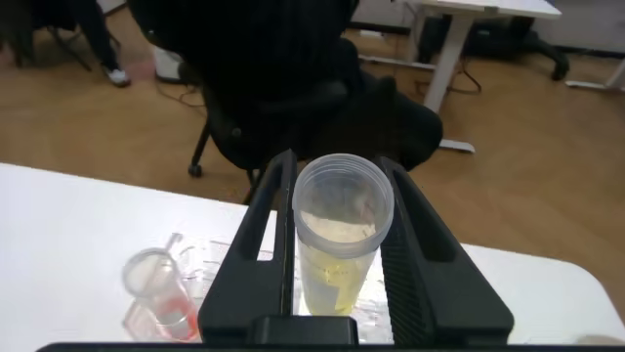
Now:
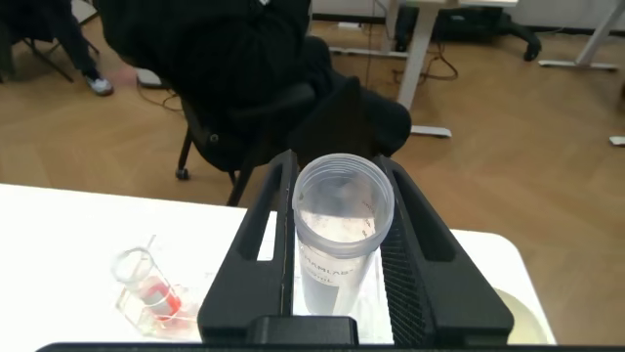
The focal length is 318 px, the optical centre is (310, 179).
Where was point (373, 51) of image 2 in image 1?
[399, 61]
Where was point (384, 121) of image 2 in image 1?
[415, 129]
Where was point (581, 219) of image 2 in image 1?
[614, 249]
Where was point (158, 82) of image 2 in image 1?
[177, 77]
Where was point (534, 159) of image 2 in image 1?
[562, 182]
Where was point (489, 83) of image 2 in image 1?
[515, 100]
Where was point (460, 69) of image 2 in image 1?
[484, 85]
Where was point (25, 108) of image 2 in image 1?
[42, 94]
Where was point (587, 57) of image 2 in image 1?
[617, 81]
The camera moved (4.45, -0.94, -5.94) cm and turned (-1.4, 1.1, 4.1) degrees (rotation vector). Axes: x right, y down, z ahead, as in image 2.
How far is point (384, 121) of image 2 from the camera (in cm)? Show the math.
Same point in image 1: (415, 129)
Lens distortion: small
With the camera's turn undone = (415, 129) rotated by (1.4, -1.1, -4.1) degrees = (405, 114)
Shift in x = 405 - 384 = 21 px
Pixels from centre = 405 - 310 = 95 px
Depth = (focal length × move right - pixels from centre × move ahead) / shift = (318 × 4.45 - 95 × (-5.94)) / 21 = (1415.1 - (-564.3)) / 21 = 1979.4 / 21 = 94.3 cm
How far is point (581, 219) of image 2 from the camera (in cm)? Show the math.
Same point in image 1: (614, 249)
Lens distortion: small
With the camera's turn undone = (614, 249) rotated by (1.4, -1.1, -4.1) degrees = (605, 219)
Shift in x = 605 - 581 = 24 px
Pixels from centre = 605 - 310 = 295 px
Depth = (focal length × move right - pixels from centre × move ahead) / shift = (318 × 4.45 - 295 × (-5.94)) / 24 = (1415.1 - (-1752.3)) / 24 = 3167.4 / 24 = 132.0 cm
